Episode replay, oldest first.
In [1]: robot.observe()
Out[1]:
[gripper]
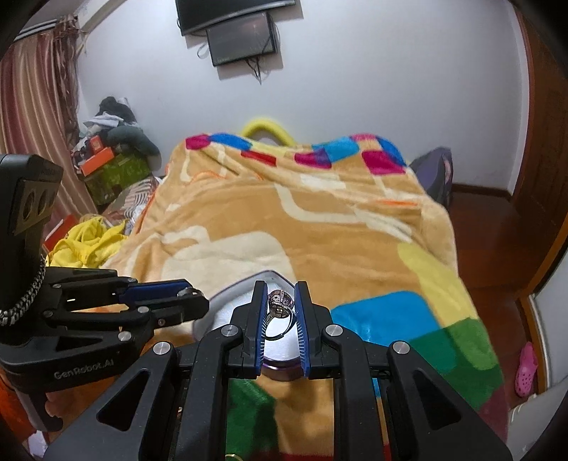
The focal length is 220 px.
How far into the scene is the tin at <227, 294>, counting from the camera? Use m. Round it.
0.19 m
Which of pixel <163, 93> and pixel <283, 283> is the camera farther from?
pixel <163, 93>
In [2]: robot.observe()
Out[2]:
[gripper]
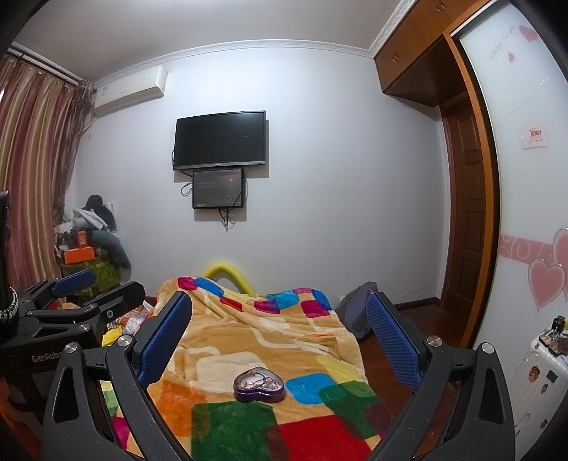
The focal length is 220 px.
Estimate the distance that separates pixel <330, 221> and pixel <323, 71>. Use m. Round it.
1.32 m
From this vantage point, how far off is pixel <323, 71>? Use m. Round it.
1.49 m
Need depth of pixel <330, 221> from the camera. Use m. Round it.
1.63 m
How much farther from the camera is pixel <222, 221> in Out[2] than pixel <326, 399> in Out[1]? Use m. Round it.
1.49 m
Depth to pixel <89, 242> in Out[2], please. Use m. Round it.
1.25 m
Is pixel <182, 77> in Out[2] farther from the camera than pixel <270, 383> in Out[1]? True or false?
true
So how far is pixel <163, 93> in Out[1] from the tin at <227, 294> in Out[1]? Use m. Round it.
1.64 m
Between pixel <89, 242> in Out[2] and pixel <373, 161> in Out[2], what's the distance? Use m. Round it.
2.36 m
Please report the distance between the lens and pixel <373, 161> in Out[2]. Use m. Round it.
1.59 m
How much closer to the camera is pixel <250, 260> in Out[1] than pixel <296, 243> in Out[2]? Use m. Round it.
1.38 m
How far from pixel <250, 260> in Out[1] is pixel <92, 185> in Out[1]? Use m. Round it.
1.76 m
